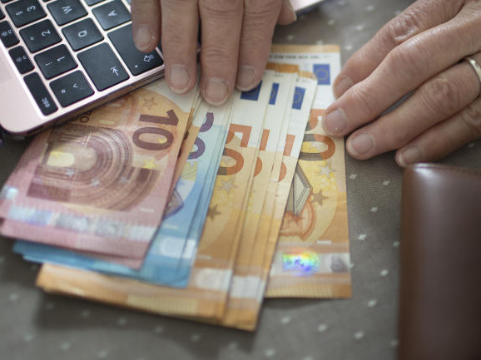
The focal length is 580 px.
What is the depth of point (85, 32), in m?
0.292
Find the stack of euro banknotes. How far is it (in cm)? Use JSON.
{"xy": [190, 198], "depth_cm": 26.8}
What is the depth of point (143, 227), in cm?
25.7
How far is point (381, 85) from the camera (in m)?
0.293
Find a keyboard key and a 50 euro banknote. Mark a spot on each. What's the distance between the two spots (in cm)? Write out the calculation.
Keyboard key: pixel (132, 52), depth ≈ 29.4 cm
50 euro banknote: pixel (314, 197), depth ≈ 27.9 cm
Gap across the image ≈ 11.7 cm
Depth gap = 29.4 - 27.9 = 1.5 cm
Total distance = √(gap across the image² + depth gap²) = √(11.7² + 1.5²) = 11.8 cm
